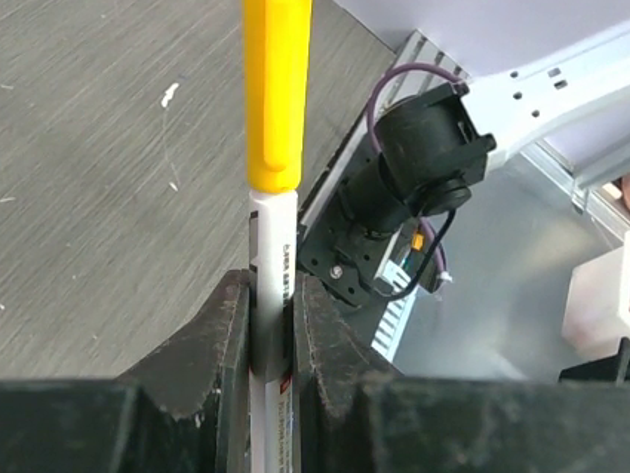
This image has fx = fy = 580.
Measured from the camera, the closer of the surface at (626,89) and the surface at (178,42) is the surface at (626,89).
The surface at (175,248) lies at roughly 437 mm from the camera.
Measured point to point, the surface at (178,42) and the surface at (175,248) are 210 mm apart.
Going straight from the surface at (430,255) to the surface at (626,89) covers 208 mm.
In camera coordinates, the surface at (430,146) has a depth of 432 mm.
